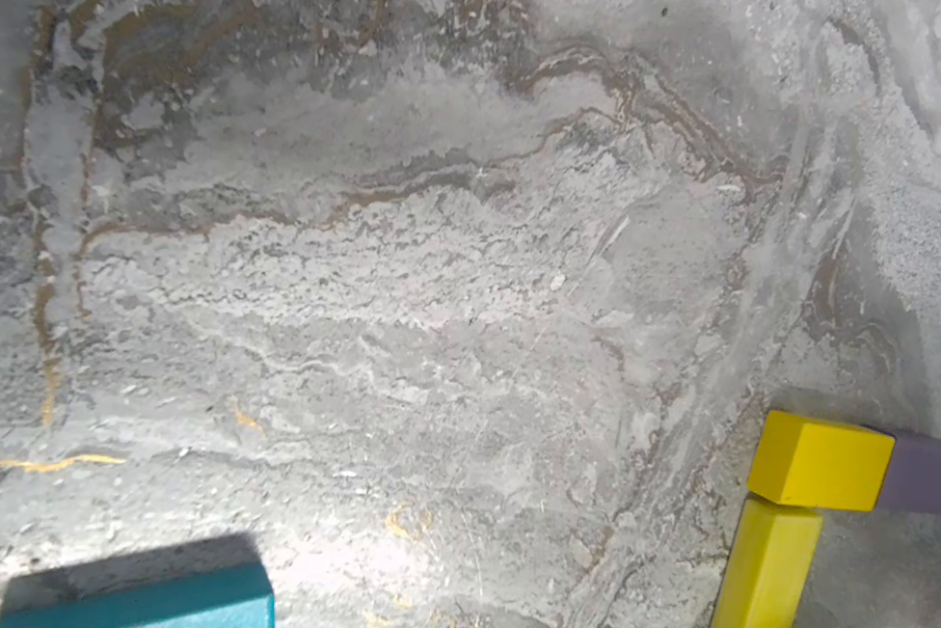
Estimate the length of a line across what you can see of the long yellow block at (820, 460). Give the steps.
Real size ≈ 3.1 cm
Opposite edges: (812, 506), (828, 421)
Size in pixels = sqrt((828 - 812)^2 + (506 - 421)^2) = 86 px
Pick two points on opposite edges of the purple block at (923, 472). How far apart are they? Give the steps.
Real size ≈ 3.0 cm
Opposite edges: (916, 512), (930, 437)
Size in pixels = sqrt((930 - 916)^2 + (512 - 437)^2) = 76 px
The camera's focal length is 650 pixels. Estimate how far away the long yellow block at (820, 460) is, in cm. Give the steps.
Depth = focal length * real size / size in pixels = 650 * 3.1 / 86 = 23.4 cm
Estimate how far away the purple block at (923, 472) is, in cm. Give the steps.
Depth = focal length * real size / size in pixels = 650 * 3.0 / 76 = 25.7 cm
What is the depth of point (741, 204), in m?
0.217
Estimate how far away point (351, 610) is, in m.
0.184
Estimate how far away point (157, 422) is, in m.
0.152
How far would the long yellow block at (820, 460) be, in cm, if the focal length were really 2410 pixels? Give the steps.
Depth = focal length * real size / size in pixels = 2410 * 3.1 / 86 = 86.9 cm
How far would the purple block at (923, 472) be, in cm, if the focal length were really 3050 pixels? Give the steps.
Depth = focal length * real size / size in pixels = 3050 * 3.0 / 76 = 120.4 cm
